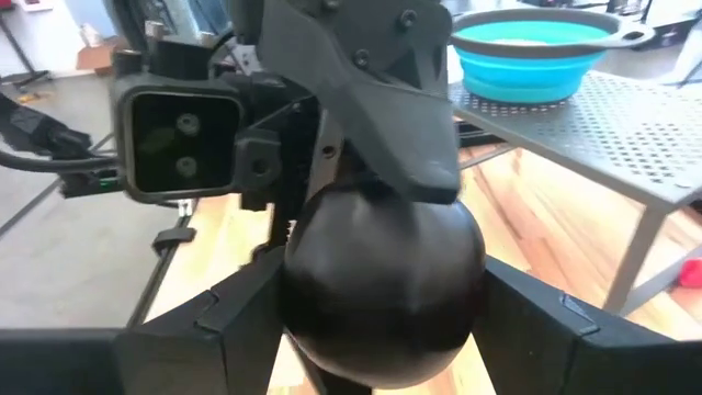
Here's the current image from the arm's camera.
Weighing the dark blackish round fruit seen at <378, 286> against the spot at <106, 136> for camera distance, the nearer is the dark blackish round fruit seen at <378, 286>.
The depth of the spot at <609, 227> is 464mm.
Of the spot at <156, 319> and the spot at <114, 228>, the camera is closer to the spot at <156, 319>.
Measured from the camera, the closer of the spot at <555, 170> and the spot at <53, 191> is the spot at <555, 170>.
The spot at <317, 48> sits 97mm from the camera.
